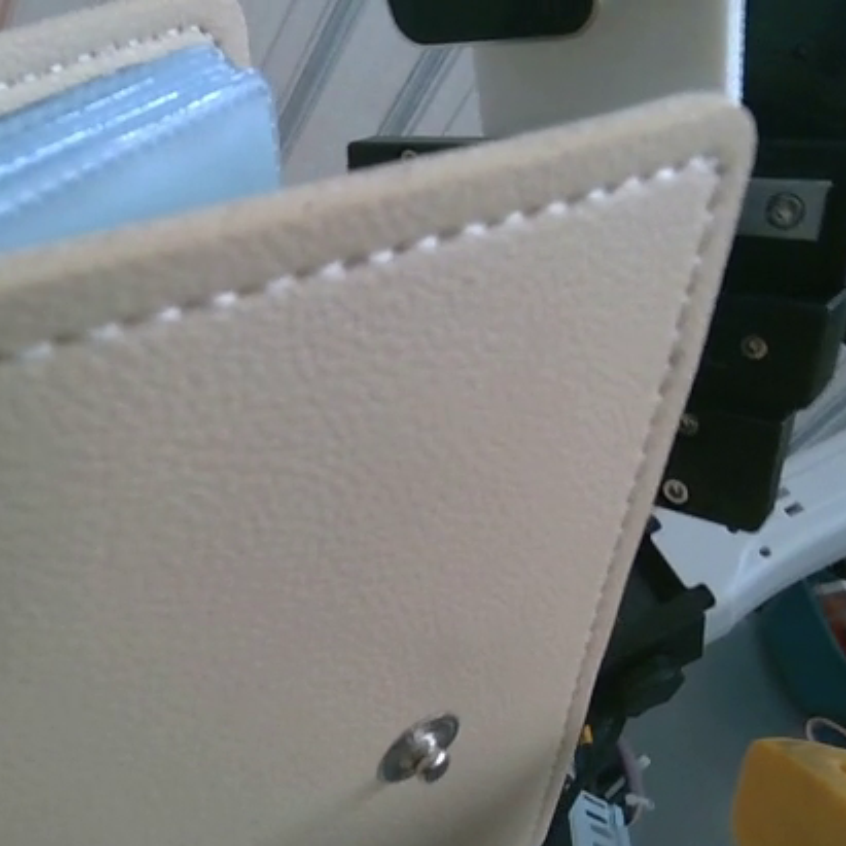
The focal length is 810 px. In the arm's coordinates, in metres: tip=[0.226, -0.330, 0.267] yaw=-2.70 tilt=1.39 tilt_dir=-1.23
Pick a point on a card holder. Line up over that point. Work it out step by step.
Card holder: pixel (95, 544)
Spot straight below the gripper: (344, 781)
Gap right in the image ~ -0.038 m
Gap up in the image ~ -0.014 m (measured in the arm's xy plane; from this camera angle, the point appears above the landing spot)
Image right, in the arm's axes = (cos(yaw), sin(yaw)) = (cos(-2.70), sin(-2.70)) = (-0.904, -0.427)
Image up, in the arm's axes = (-sin(yaw), cos(yaw)) = (0.427, -0.904)
Move = gap right * image right + gap up * image up = -0.038 * (-0.904, -0.427) + (-0.014) * (0.427, -0.904) = (0.028, 0.029) m
Goal = tip + move = (0.226, -0.330) + (0.028, 0.029) = (0.254, -0.301) m
Distance to move = sqrt(0.028**2 + 0.029**2) = 0.040 m
Lined up already (within 0.02 m)? 0.040 >= 0.02, so no
